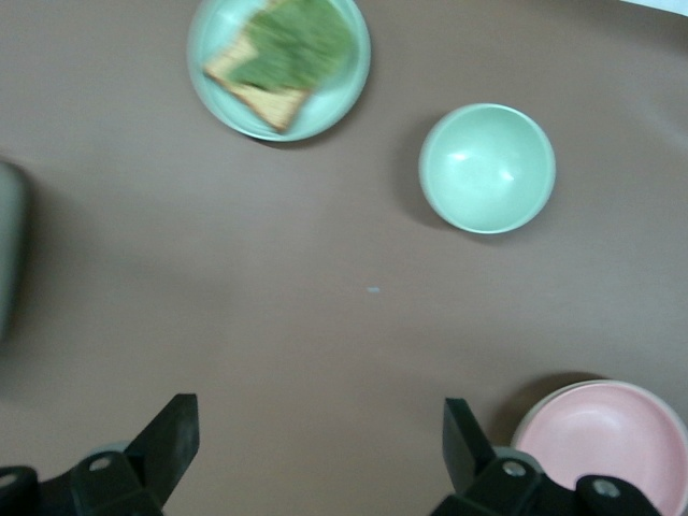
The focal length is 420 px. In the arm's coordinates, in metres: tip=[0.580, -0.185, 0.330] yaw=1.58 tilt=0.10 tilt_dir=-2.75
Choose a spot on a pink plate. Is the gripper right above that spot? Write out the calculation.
Pink plate: at (600, 427)
Where the gripper would land: (350, 317)
Error right in the image ≈ 0.281 m
Error up in the image ≈ -0.127 m
Image right, in the arm's axes = (cos(yaw), sin(yaw)) = (cos(1.58), sin(1.58)) = (-0.009, 1.000)
Image up, in the arm's axes = (-sin(yaw), cos(yaw)) = (-1.000, -0.009)
Move = error right × image right + error up × image up = 0.281 × (-0.009, 1.000) + (-0.127) × (-1.000, -0.009) = (0.124, 0.282) m
Target = tip + move = (0.580, -0.185) + (0.124, 0.282) = (0.704, 0.097) m
Distance to move = √(0.124² + 0.282²) = 0.308 m
Lined up (within 0.02 m)? 0.308 ≥ 0.02, so no
